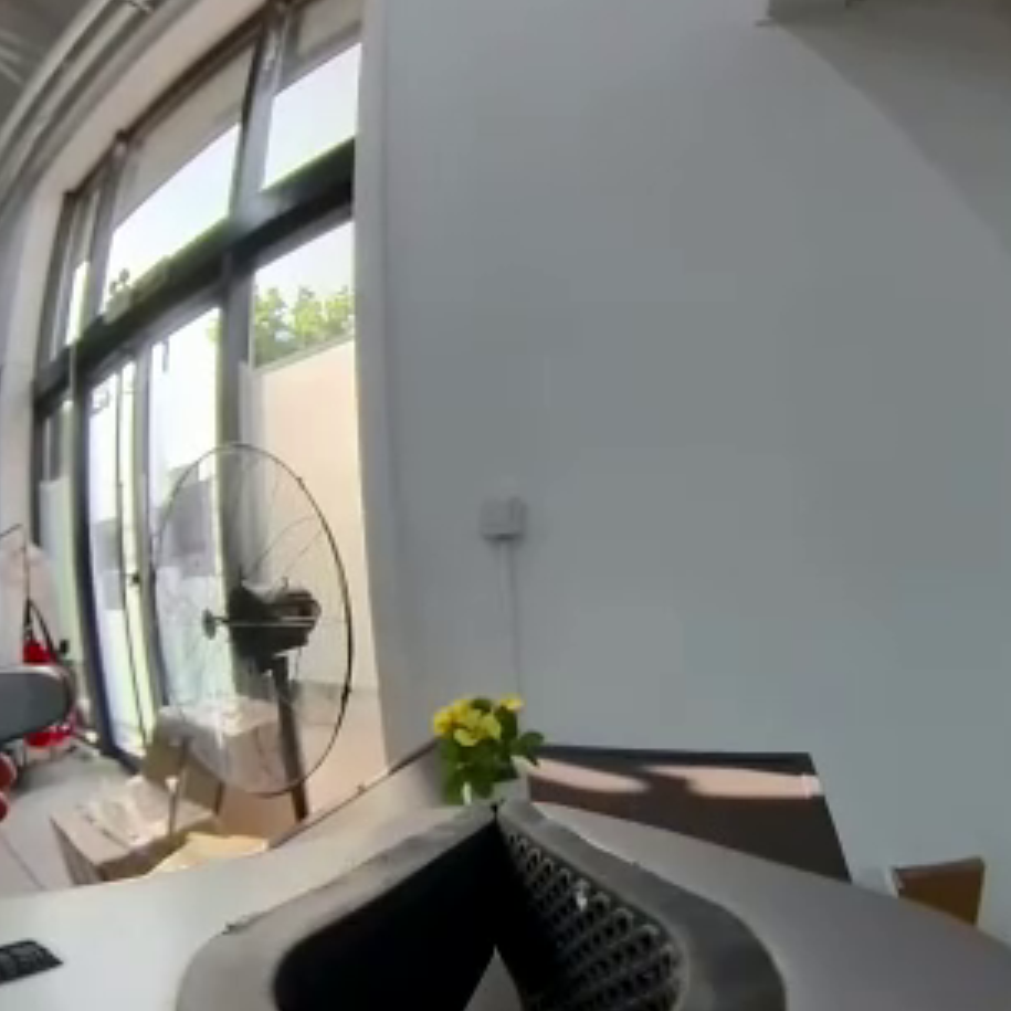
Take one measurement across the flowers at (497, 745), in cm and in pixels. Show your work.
Physical size ~ 11.2 cm
Edges: (440, 755), (541, 738)
Apparent size = sqrt((541 - 440)**2 + (755 - 738)**2) = 102 px
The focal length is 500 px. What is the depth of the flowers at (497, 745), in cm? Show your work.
Depth = focal length * physical size / apparent size = 500 * 11.2 / 102 = 54.9 cm
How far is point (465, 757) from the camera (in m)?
0.504
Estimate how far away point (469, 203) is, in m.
1.078
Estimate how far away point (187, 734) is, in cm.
108.9
